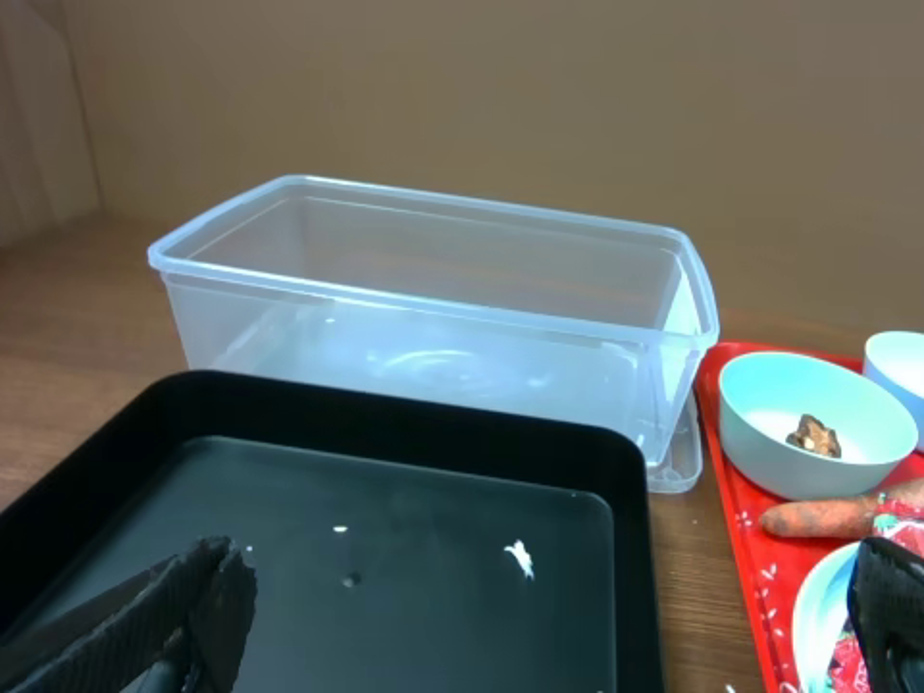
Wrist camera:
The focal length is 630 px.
Q: Are the gripper fingertips closer than 59 cm to the black tray at (320, 520)? Write 1 for yes and 0 for no.
A: 1
Q: Is the carrot at (859, 514) left or right of the robot hand? Reply in plain English.
A: Right, that's it.
